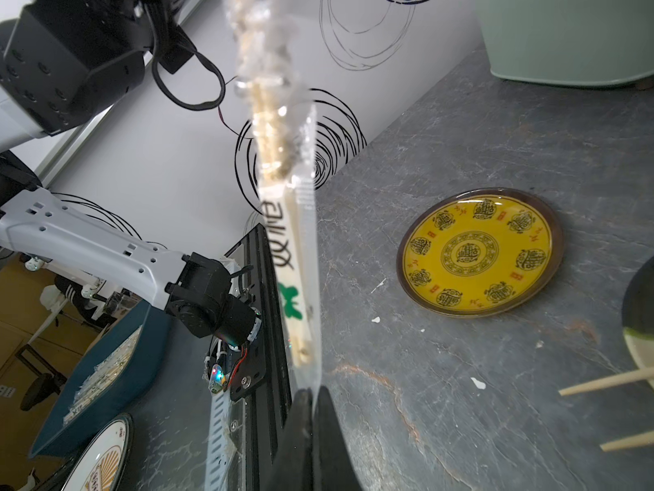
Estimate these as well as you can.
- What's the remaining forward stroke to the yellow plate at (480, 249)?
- About 7.6 in along the axis.
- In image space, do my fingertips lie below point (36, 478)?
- No.
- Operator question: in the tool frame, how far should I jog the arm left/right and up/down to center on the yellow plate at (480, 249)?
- It's 6.9 in to the right and 1.8 in down.
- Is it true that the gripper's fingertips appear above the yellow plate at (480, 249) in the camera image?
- No.
